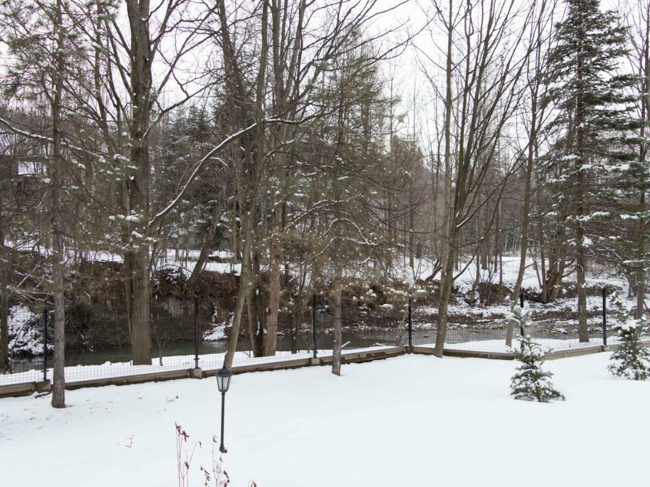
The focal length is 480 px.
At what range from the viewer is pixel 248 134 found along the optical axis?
10795 mm

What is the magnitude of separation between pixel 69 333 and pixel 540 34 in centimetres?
1945

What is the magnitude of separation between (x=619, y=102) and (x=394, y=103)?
9.49 meters

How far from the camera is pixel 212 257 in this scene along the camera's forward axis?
27189 millimetres

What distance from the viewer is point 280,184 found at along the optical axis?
9.64 meters

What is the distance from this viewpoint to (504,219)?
3372 cm

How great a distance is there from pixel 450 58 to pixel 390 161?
141 inches

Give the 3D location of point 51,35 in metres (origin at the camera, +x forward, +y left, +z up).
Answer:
(7.13, 3.99, 3.04)

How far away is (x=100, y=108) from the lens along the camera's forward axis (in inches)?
407

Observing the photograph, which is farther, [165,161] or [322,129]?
[165,161]

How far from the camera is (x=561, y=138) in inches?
624

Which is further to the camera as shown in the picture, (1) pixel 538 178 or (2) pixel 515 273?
(2) pixel 515 273

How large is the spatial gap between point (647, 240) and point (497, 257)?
63.3ft

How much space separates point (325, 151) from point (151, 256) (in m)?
6.06

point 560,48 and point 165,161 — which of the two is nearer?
point 560,48

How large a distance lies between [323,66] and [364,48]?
5450 millimetres

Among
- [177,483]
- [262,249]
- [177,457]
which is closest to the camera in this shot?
[177,483]

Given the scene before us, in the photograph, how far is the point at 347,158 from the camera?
30.9 feet

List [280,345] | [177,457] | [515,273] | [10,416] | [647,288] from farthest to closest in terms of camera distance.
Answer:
[515,273], [647,288], [280,345], [10,416], [177,457]

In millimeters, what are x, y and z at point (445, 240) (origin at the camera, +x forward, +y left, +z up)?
(15264, -3868, 111)

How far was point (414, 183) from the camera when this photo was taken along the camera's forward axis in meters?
25.9

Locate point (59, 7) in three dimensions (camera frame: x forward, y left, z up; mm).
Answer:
(7671, 4174, 3719)

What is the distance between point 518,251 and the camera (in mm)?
51398
